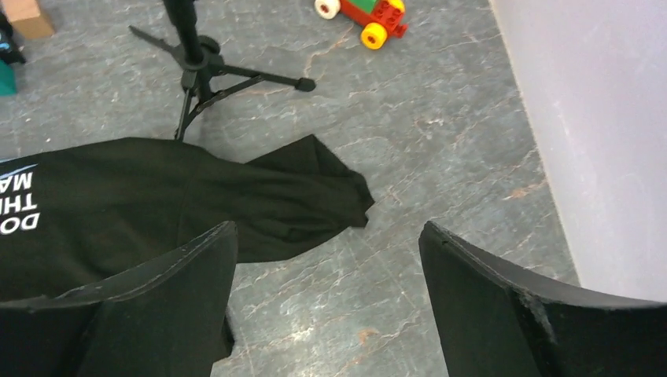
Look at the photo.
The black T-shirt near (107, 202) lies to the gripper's left.
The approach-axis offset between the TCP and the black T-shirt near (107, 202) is 0.083m.
